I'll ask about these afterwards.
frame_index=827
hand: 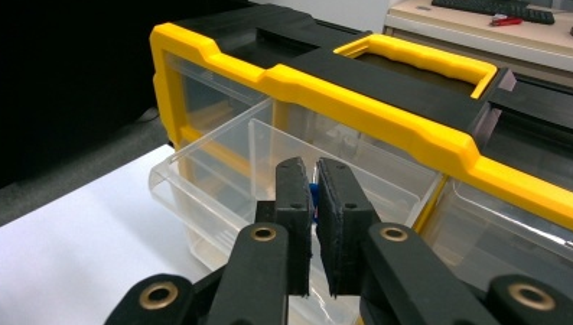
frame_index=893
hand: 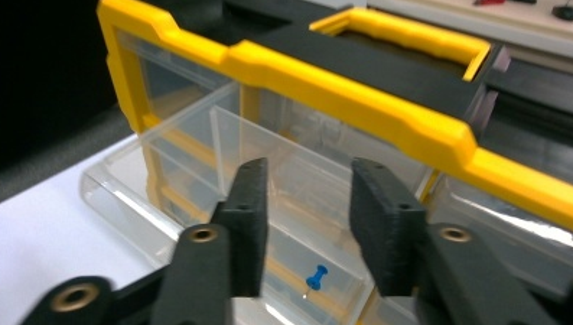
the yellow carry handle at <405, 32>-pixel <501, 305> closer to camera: pixel <501, 305>
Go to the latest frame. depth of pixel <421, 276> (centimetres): 7.4
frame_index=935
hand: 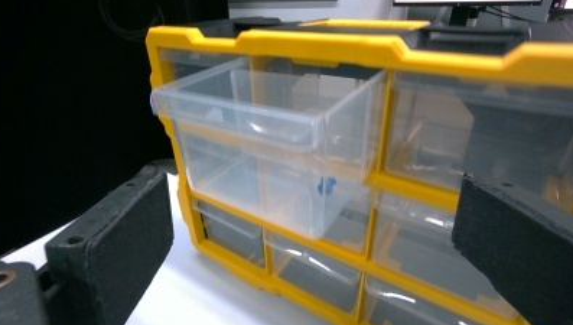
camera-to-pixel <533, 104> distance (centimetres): 16.8
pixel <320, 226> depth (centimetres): 18.4
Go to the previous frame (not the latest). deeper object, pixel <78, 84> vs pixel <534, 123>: pixel <78, 84>
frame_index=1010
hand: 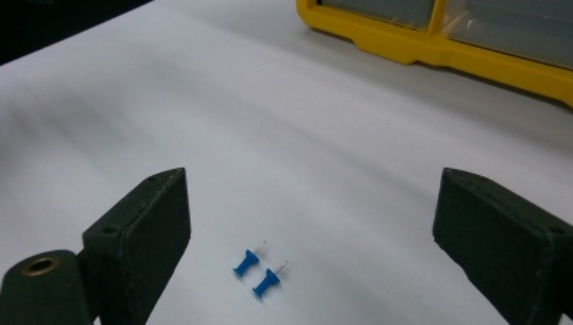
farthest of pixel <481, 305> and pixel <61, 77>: pixel <61, 77>
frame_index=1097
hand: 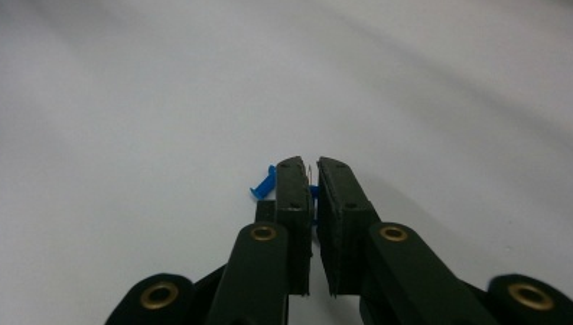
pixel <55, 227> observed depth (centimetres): 12.6
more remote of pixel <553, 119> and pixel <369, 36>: pixel <369, 36>
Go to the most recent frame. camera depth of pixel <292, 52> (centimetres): 16.3
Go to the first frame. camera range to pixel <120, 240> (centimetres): 46.3
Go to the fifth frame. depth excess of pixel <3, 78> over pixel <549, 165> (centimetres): 5.7
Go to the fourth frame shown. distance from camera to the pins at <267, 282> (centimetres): 15.7
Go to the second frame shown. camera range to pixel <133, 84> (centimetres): 26.6
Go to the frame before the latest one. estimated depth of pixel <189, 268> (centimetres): 16.8
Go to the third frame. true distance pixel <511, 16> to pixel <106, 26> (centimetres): 184.8
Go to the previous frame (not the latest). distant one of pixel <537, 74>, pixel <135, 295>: pixel <537, 74>
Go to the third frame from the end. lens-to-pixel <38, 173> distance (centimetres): 126.0
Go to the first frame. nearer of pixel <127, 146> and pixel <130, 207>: pixel <130, 207>
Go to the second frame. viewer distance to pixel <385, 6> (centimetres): 118.7
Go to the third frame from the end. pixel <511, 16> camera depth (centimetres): 149.5
